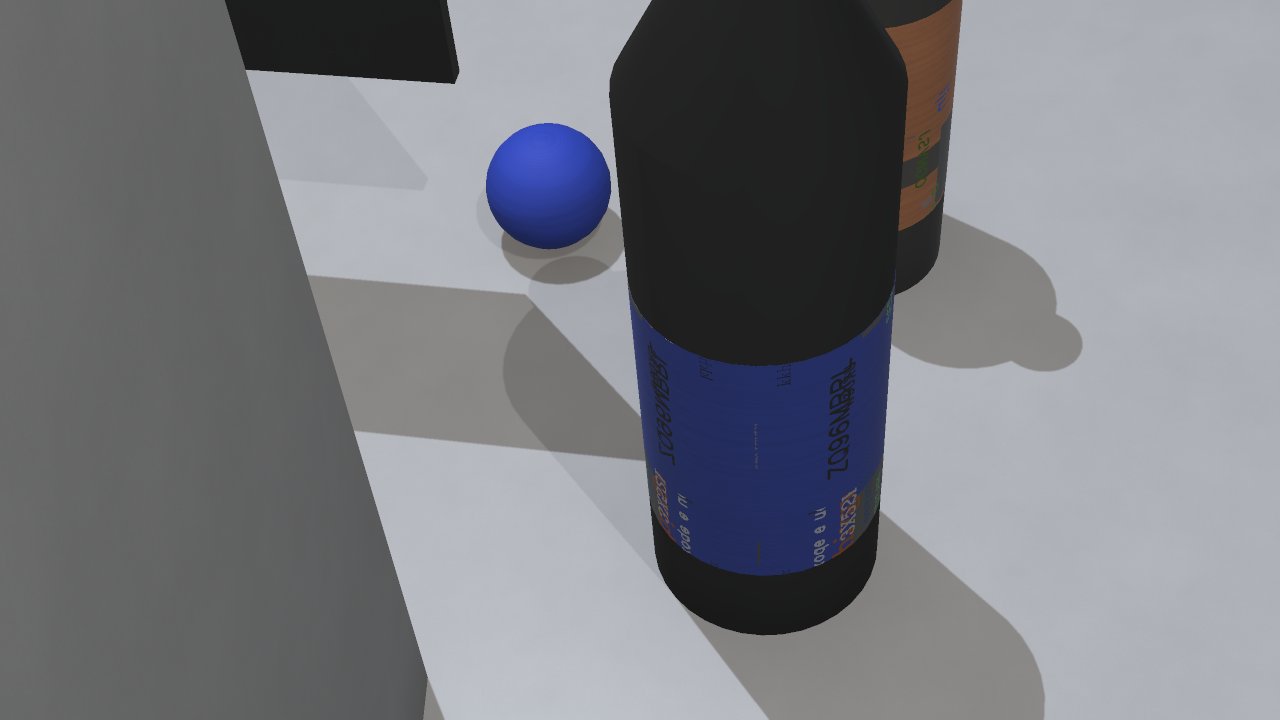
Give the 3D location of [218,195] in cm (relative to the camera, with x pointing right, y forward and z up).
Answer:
(-9.9, 40.5, 3.9)

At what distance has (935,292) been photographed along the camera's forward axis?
0.76 m

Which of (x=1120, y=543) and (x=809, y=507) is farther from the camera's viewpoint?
(x=1120, y=543)

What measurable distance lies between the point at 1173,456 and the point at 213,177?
43.8 cm

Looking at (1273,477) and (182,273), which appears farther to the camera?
(1273,477)

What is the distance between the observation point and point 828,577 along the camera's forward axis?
0.63 metres

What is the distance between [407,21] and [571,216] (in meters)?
0.12

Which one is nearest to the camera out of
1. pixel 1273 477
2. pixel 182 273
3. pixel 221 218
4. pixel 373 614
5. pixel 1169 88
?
pixel 182 273

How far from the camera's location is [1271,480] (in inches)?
26.92

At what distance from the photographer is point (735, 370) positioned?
53.9 centimetres

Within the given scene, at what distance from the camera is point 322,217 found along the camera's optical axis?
0.82 metres

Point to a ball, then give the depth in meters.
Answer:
(548, 186), 0.755 meters

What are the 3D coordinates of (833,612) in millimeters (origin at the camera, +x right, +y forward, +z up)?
(73, 653, -96)

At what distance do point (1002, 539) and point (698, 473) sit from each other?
6.00 inches

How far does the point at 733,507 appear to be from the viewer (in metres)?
0.59

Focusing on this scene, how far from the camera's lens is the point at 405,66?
0.70 m

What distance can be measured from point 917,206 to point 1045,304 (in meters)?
0.08

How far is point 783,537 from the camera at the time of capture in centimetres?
60.4
